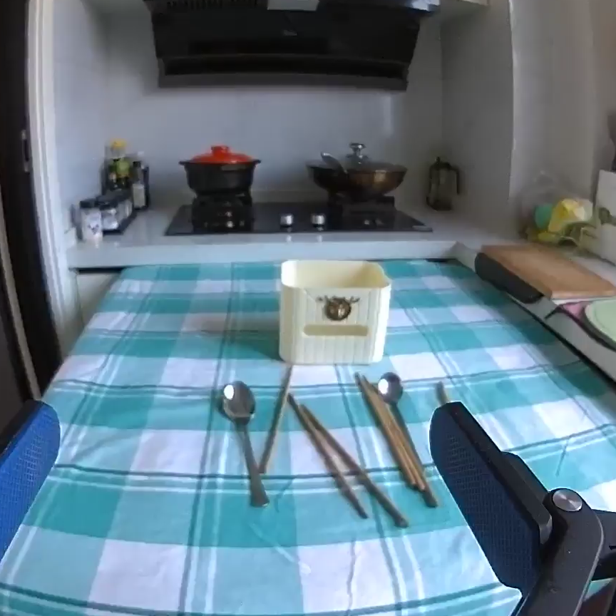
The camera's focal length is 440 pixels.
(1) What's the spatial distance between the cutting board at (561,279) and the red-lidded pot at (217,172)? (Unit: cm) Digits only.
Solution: 95.0
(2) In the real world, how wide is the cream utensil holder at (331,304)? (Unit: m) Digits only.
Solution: 0.159
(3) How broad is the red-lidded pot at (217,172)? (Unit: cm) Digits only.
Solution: 20.7
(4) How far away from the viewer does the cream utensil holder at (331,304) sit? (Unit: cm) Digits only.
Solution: 61.8
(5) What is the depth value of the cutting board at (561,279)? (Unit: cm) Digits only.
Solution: 74.1
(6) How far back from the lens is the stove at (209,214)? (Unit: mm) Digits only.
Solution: 1294
